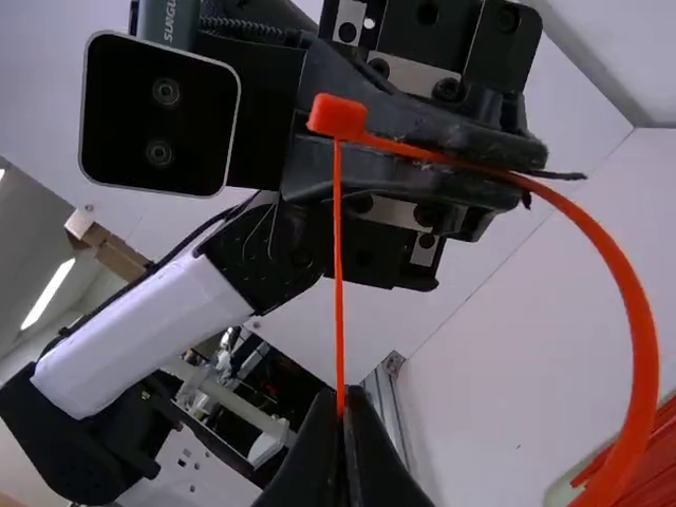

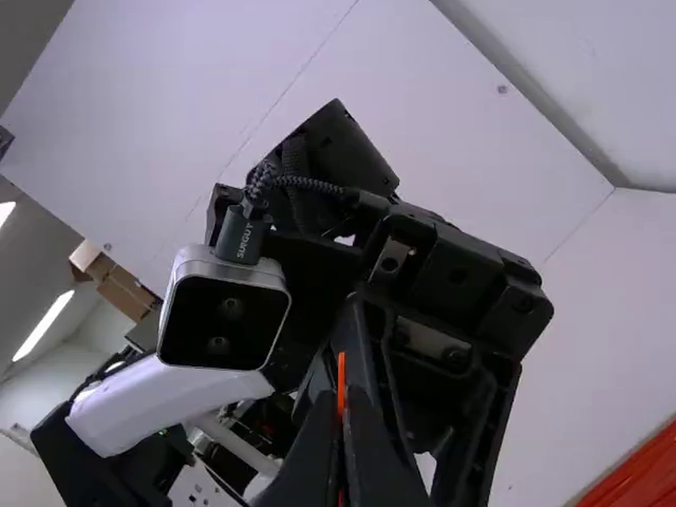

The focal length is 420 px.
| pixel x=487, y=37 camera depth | 75 cm |
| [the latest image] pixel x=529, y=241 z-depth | 83 cm |
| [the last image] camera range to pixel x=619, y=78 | 58 cm |
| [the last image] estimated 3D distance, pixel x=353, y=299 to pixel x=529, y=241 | 78 cm |
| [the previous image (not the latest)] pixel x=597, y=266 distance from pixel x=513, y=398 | 23 cm |
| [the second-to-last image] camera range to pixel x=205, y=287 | 25 cm |
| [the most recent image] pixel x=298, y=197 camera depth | 22 cm |
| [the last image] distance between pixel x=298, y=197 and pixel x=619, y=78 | 60 cm |
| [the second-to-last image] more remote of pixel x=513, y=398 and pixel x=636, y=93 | Pixel x=636, y=93 |
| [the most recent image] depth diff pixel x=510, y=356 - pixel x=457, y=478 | 4 cm |
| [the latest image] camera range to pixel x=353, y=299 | 14 cm |
